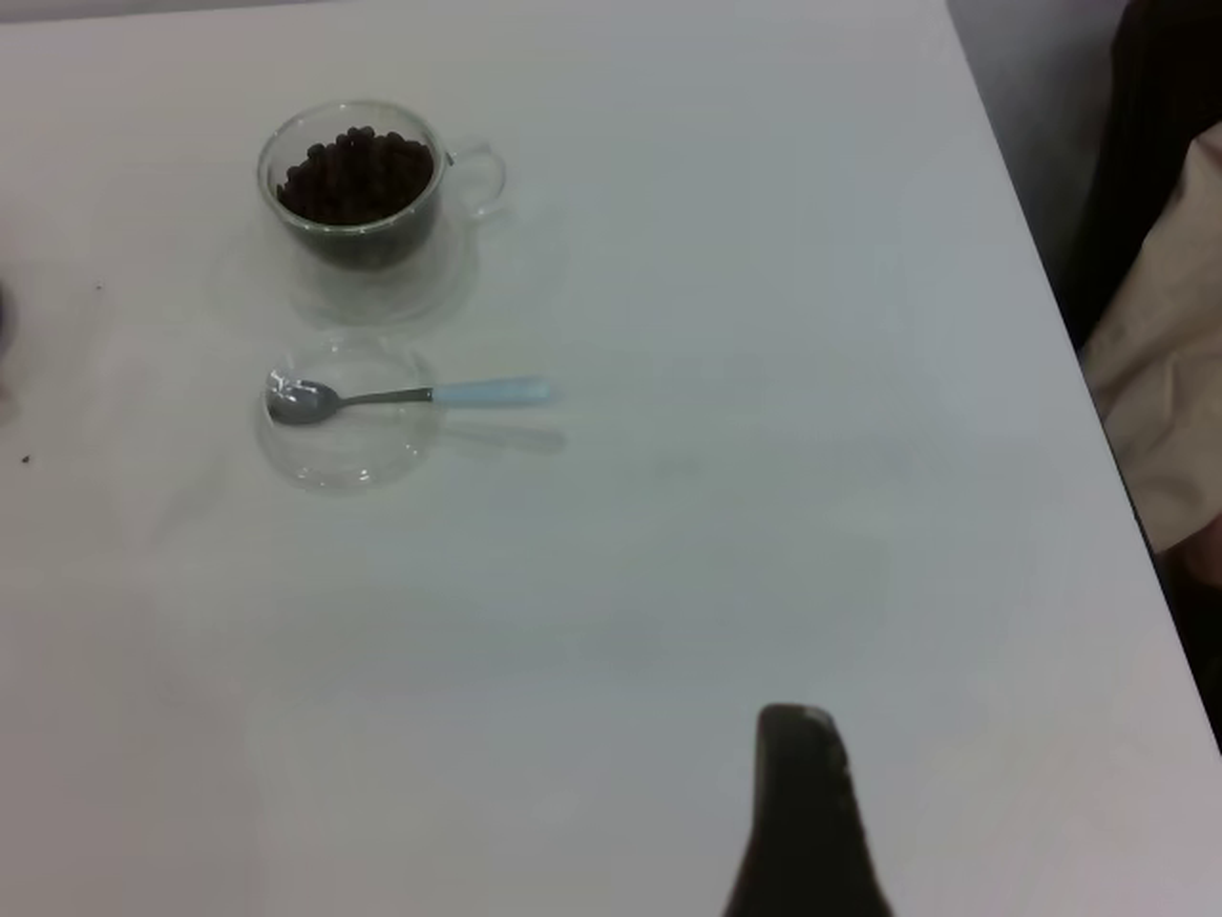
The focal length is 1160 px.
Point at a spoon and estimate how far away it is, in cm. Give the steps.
Position in the image: (298, 402)
Edge pixels: (266, 402), (547, 400)
Span in the image = √((547 - 266)² + (402 - 400)²) = 281 px
Physical span ≈ 13.5 cm
Depth = focal length × physical span / span in the image = 1160 × 13.5 / 281 = 55.7 cm
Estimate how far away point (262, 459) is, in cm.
55.1
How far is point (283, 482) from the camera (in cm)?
54.5
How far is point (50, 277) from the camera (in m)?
0.613
